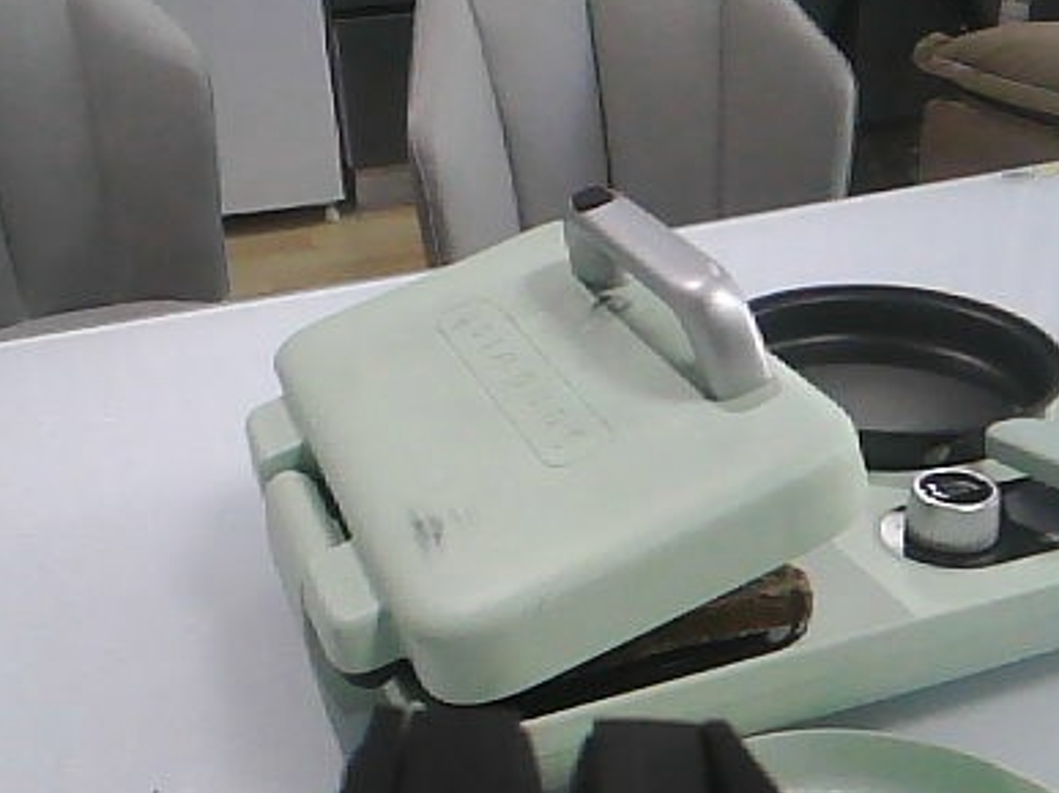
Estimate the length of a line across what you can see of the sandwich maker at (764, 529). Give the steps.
Real size ≈ 17.5 cm
Edges: (680, 236), (817, 714)
Size in the image = sqrt((817 - 680)^2 + (714 - 236)^2) = 497 px
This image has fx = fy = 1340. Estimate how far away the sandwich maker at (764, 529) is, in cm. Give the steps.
Distance = focal length * real size / size in the image = 1340 * 17.5 / 497 = 47.2 cm
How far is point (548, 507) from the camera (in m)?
0.44
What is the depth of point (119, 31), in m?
1.58
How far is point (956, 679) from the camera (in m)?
0.53
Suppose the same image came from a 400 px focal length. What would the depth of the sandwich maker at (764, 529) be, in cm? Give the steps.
Distance = focal length * real size / size in the image = 400 * 17.5 / 497 = 14.1 cm
